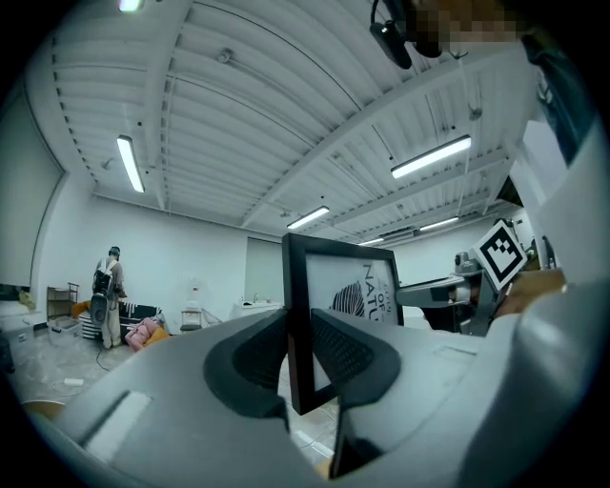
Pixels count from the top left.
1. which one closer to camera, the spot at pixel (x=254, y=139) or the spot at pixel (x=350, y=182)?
The closer one is the spot at pixel (x=254, y=139).
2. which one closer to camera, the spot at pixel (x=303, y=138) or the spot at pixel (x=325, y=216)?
The closer one is the spot at pixel (x=303, y=138).
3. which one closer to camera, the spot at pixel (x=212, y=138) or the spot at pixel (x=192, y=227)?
The closer one is the spot at pixel (x=212, y=138).
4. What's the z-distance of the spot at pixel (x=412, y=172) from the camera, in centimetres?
206 cm, roughly.
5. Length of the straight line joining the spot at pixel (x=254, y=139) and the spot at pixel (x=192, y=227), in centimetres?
Straight line: 263 cm.
